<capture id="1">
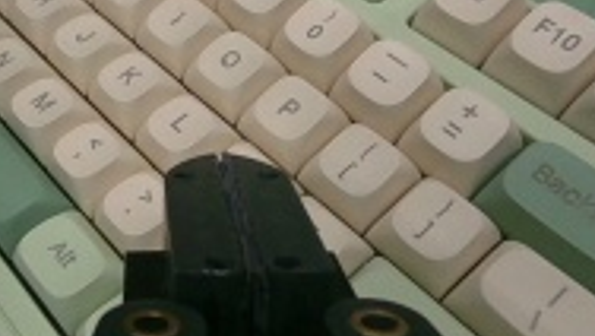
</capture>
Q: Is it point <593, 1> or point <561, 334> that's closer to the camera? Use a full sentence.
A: Between point <593, 1> and point <561, 334>, the lens is nearest to point <561, 334>.
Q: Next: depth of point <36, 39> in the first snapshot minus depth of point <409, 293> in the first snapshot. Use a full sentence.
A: Point <36, 39> in the first snapshot sits deeper in the scene than point <409, 293> in the first snapshot, by 3.8 cm.
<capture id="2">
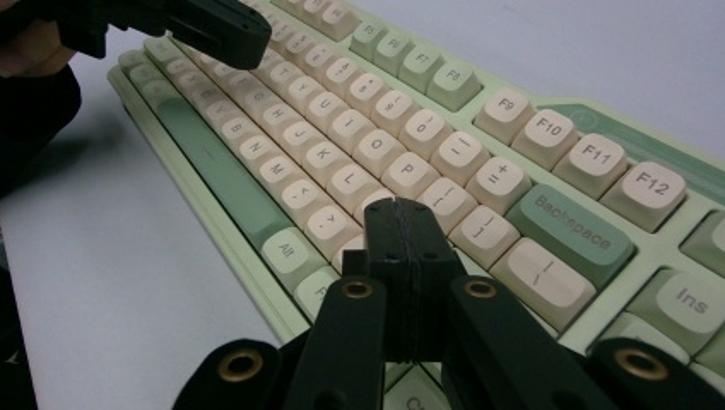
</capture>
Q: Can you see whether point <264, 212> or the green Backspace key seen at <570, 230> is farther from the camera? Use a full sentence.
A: Ranking point <264, 212> and the green Backspace key seen at <570, 230> by depth, the farther comes out as point <264, 212>.
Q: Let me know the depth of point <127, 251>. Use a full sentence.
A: From the viewpoint of this photo, point <127, 251> is 18.7 cm away.
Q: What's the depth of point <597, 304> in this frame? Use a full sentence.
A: The camera sees point <597, 304> at a depth of 11.3 cm.
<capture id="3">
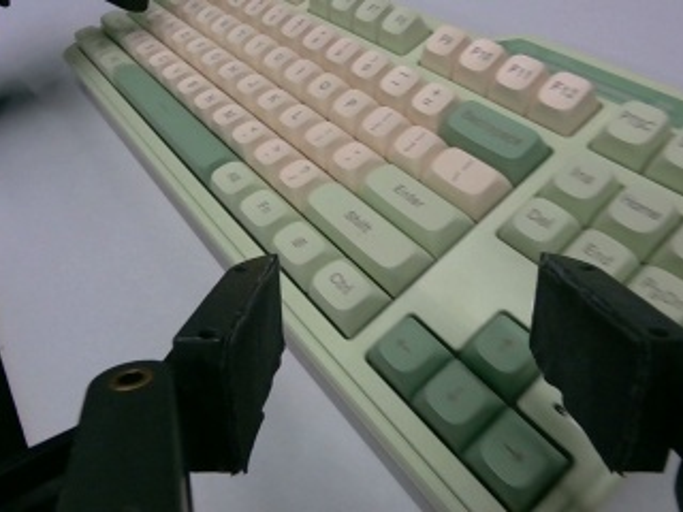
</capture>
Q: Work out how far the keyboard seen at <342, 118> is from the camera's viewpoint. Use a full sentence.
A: The z-distance from the camera to the keyboard seen at <342, 118> is 18.7 cm.
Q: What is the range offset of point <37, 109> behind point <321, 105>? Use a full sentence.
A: How much farther point <37, 109> is than point <321, 105> from the camera: 11.6 cm.
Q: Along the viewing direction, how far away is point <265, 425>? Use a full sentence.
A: The camera is separated from point <265, 425> by 15.2 cm.
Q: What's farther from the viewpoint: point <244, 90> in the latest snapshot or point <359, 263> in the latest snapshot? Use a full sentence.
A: Between point <244, 90> in the latest snapshot and point <359, 263> in the latest snapshot, the object deeper in the scene is point <244, 90> in the latest snapshot.
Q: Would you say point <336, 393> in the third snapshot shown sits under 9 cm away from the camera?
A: No
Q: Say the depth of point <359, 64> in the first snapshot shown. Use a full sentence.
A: Relative to the camera, point <359, 64> in the first snapshot shown sits at a depth of 15.0 cm.
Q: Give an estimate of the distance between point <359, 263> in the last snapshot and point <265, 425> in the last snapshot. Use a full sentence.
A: Point <359, 263> in the last snapshot and point <265, 425> in the last snapshot are 6.1 cm apart.
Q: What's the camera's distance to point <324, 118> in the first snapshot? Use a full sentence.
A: The camera depth at point <324, 118> in the first snapshot is 14.6 cm.
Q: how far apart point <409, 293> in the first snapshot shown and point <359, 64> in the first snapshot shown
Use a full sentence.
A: The real-world distance between point <409, 293> in the first snapshot shown and point <359, 64> in the first snapshot shown is approximately 4.9 cm.
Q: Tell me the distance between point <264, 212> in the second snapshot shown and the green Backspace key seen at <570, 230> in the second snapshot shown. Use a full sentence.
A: In the real scene, point <264, 212> in the second snapshot shown and the green Backspace key seen at <570, 230> in the second snapshot shown are separated by 11.1 cm, point to point.
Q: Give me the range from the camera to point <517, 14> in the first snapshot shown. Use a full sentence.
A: The depth of point <517, 14> in the first snapshot shown is 15.5 cm.
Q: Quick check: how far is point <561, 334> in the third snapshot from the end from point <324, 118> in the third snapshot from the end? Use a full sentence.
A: The segment joining point <561, 334> in the third snapshot from the end and point <324, 118> in the third snapshot from the end has a length of 5.7 cm.
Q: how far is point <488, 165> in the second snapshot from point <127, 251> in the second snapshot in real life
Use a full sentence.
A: The estimated distance from point <488, 165> in the second snapshot to point <127, 251> in the second snapshot is 17.7 cm.
